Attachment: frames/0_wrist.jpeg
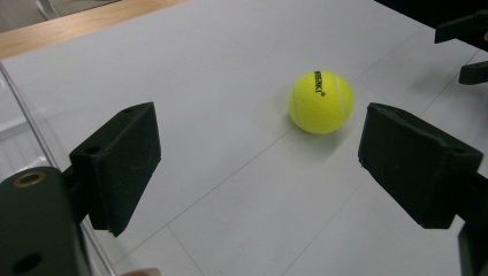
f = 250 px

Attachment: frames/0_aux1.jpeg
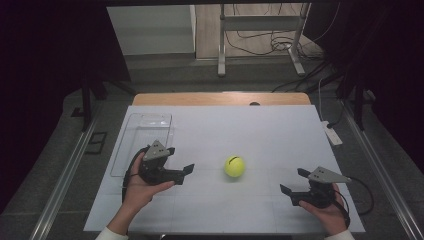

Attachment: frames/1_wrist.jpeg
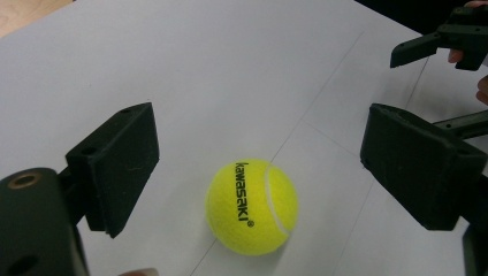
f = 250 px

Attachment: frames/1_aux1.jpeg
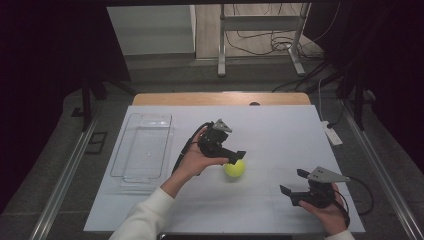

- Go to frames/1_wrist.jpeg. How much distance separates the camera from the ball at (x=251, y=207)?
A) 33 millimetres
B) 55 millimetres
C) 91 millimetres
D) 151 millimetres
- D) 151 millimetres
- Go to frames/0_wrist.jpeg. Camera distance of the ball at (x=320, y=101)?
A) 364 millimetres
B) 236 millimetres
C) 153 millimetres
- B) 236 millimetres
